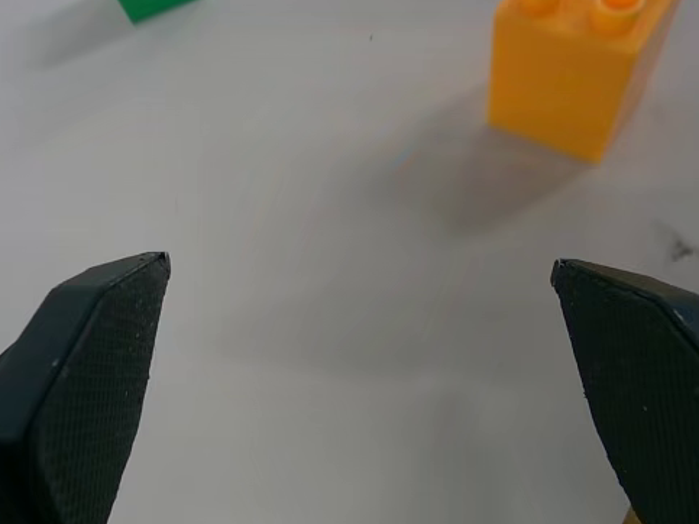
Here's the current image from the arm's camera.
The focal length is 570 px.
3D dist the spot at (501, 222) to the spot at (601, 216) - 23 millimetres
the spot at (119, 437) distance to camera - 76 millimetres
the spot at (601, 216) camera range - 139 millimetres
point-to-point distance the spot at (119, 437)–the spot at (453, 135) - 117 millimetres
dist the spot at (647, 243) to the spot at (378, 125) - 76 millimetres
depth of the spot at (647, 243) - 134 millimetres
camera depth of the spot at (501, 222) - 143 millimetres
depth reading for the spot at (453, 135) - 158 millimetres
